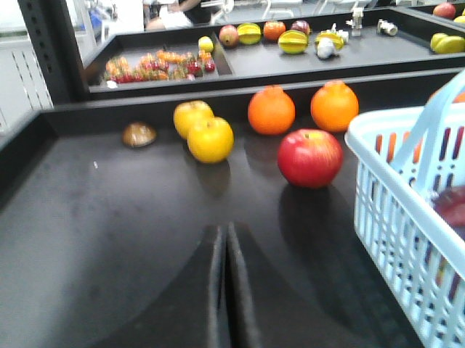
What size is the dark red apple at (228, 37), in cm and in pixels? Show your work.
Physical size ≈ 8.8 cm
Edge pixels: (228, 25), (228, 47)
Size in pixels = 47 - 25 = 22 px
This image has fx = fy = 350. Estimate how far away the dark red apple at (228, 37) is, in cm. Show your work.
Depth = focal length * physical size / size in pixels = 350 * 8.8 / 22 = 140.0 cm
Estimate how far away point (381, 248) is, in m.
0.381
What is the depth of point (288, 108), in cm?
71.1
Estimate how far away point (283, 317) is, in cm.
6.6
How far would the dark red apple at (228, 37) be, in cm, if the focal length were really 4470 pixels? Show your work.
Depth = focal length * physical size / size in pixels = 4470 * 8.8 / 22 = 1788.0 cm
